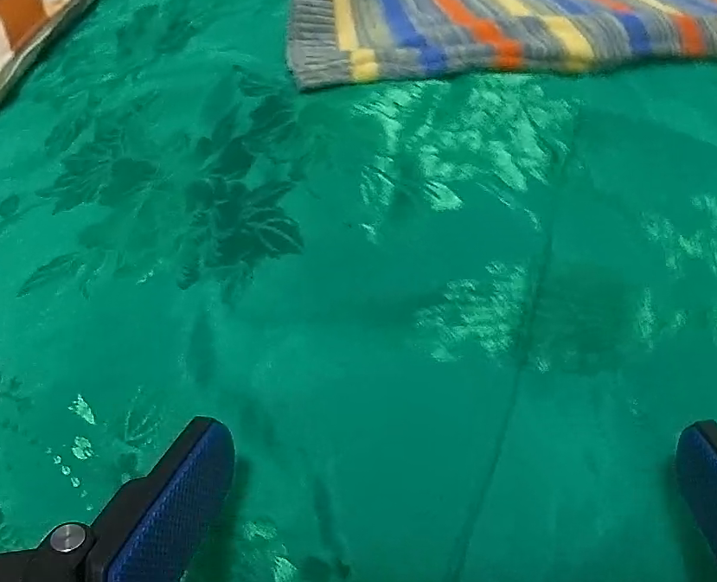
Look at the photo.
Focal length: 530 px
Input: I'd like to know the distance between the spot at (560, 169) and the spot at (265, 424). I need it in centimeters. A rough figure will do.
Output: My estimate is 11 centimetres.
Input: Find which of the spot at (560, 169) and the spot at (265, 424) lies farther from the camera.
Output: Probably the spot at (560, 169).
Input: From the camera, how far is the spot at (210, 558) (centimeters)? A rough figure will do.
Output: Around 11 centimetres.
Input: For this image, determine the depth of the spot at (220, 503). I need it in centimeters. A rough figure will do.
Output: Depth: 11 centimetres.
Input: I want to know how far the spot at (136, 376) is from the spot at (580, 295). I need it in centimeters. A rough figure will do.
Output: ~12 centimetres
